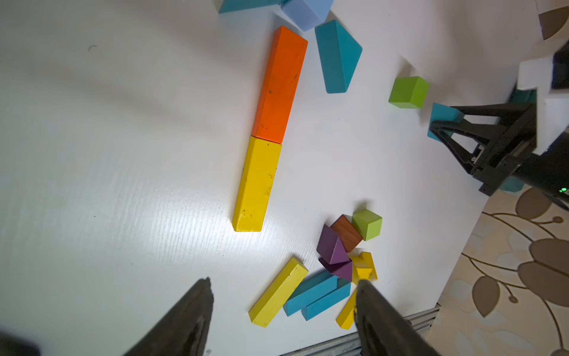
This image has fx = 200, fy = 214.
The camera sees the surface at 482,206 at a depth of 56.7 centimeters.
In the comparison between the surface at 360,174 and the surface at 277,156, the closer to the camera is the surface at 277,156.
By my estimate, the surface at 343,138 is 24.9 centimeters from the camera.
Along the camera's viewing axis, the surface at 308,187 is 24.5 centimeters out.
